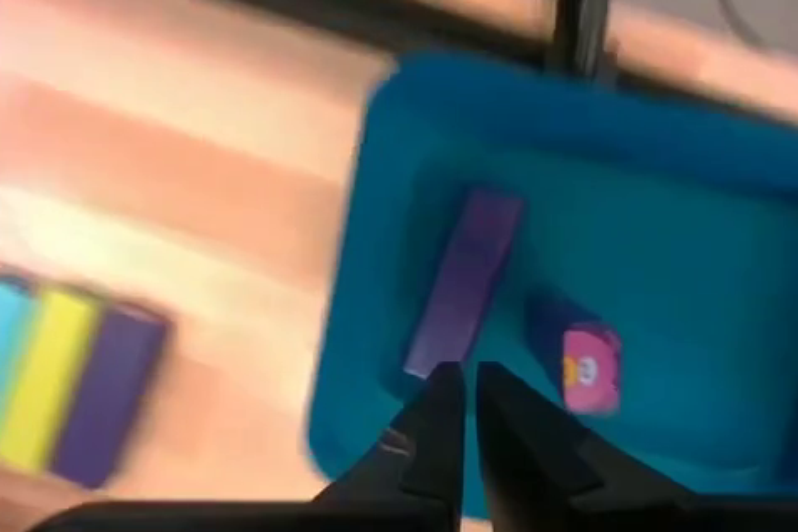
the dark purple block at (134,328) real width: 24 mm.
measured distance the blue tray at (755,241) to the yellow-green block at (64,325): 272 mm.
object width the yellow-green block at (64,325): 23 mm.
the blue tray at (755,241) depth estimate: 209 mm.
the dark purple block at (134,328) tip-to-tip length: 78 mm.
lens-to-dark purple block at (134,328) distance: 212 mm.
